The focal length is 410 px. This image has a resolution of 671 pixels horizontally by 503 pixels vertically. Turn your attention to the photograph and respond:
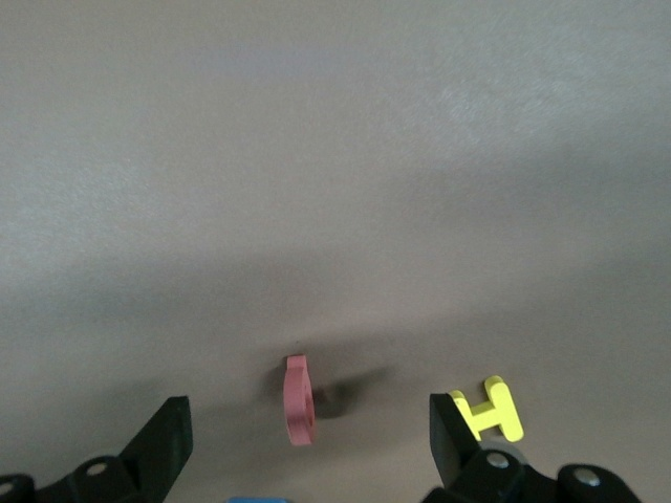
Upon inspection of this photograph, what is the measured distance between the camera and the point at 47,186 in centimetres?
18.2

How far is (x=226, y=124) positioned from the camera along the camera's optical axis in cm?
18.0

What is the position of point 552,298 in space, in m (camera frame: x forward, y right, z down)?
(0.191, 0.102, 0.021)

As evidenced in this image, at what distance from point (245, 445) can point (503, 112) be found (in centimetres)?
19.9

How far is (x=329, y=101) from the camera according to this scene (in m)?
0.179

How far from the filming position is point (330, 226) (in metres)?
0.186

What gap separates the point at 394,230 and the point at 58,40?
0.169 metres

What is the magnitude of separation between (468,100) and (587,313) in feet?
0.380

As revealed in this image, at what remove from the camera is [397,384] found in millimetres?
196

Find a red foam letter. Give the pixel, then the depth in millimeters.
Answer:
(299,398), 167 millimeters

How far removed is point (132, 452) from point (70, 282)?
10.8cm

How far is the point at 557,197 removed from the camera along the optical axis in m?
0.185

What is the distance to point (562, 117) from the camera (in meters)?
0.181

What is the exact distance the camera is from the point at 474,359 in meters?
0.195

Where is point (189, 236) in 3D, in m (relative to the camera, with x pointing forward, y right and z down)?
(0.186, -0.068, -0.008)
